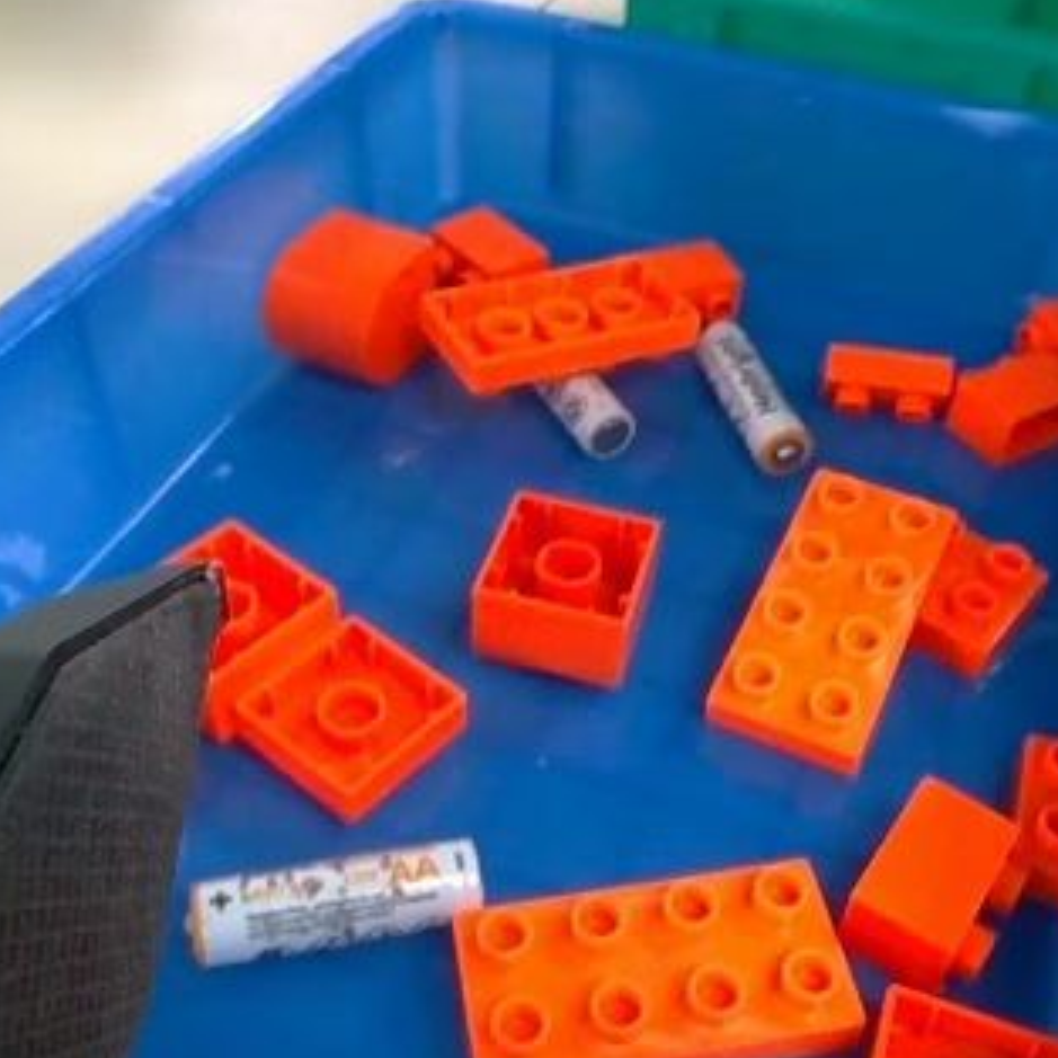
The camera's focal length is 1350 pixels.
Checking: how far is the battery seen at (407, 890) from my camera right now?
about 0.21 metres

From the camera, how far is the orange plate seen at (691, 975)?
about 0.20 metres

